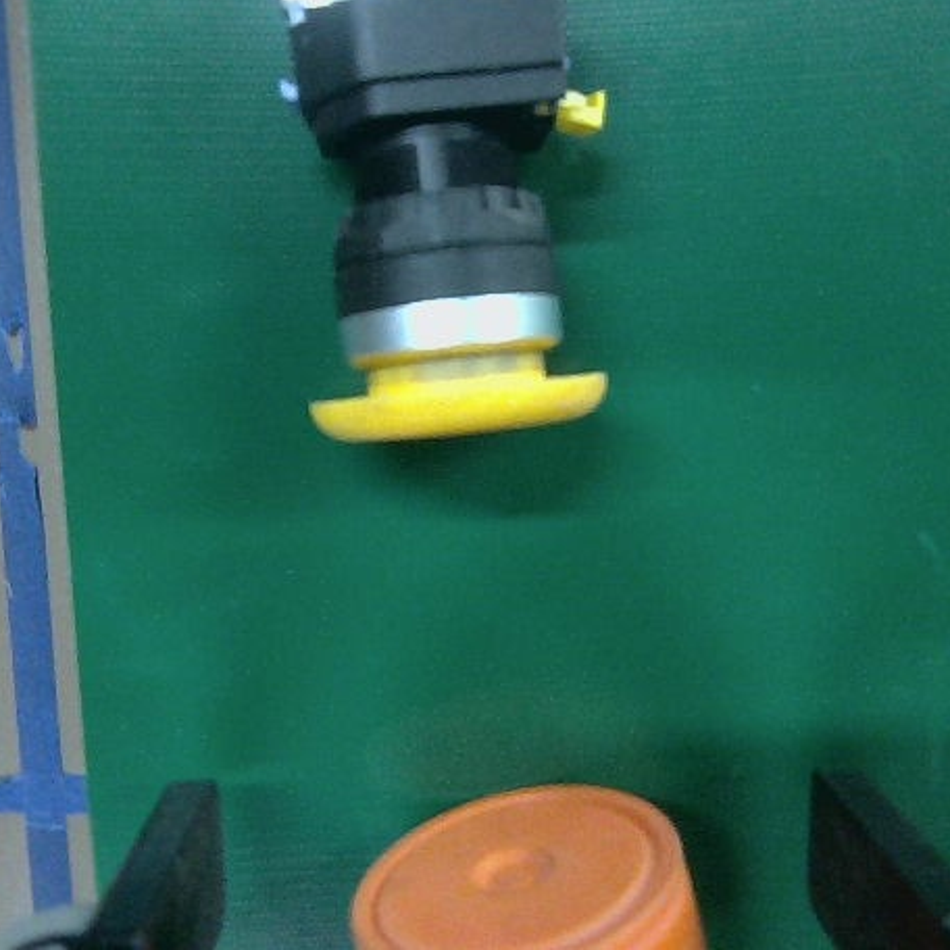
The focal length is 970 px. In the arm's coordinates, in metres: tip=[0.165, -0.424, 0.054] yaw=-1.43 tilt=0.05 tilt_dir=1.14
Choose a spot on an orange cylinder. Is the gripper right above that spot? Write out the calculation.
Orange cylinder: pixel (521, 876)
Where the gripper would land: (508, 798)
Error right in the picture ≈ 0.001 m
Error up in the picture ≈ 0.002 m
Picture right, in the arm's axes = (cos(yaw), sin(yaw)) = (cos(-1.43), sin(-1.43)) = (0.140, -0.990)
Picture up, in the arm's axes = (-sin(yaw), cos(yaw)) = (0.990, 0.140)
Move = error right × picture right + error up × picture up = 0.001 × (0.140, -0.990) + 0.002 × (0.990, 0.140) = (0.002, -0.001) m
Target = tip + move = (0.165, -0.424) + (0.002, -0.001) = (0.167, -0.425) m
Distance to move = √(0.002² + (-0.001)²) = 0.002 m
Lined up (within 0.02 m)? 0.002 < 0.02, so yes
